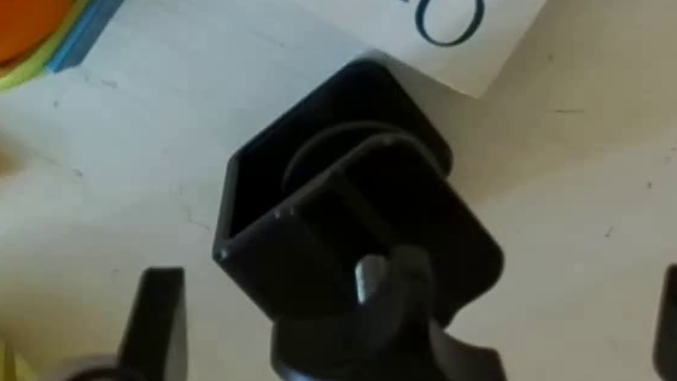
* **estimated 3D distance, the point at (129, 71) to the lobed knob at (381, 370) (inches):** 5.4
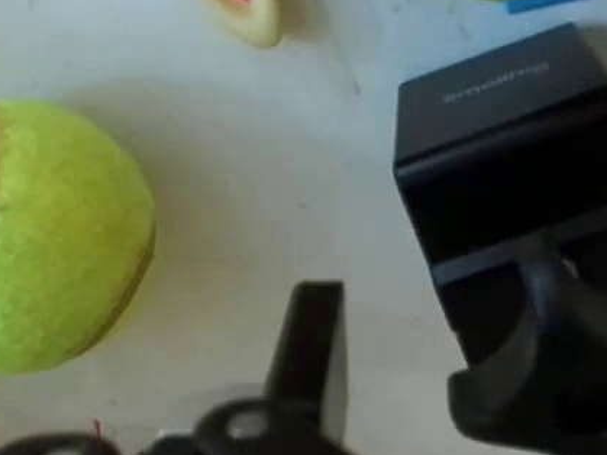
* **estimated 3D distance, the tennis ball at (10, 231) to the point at (444, 26) (inches):** 4.3
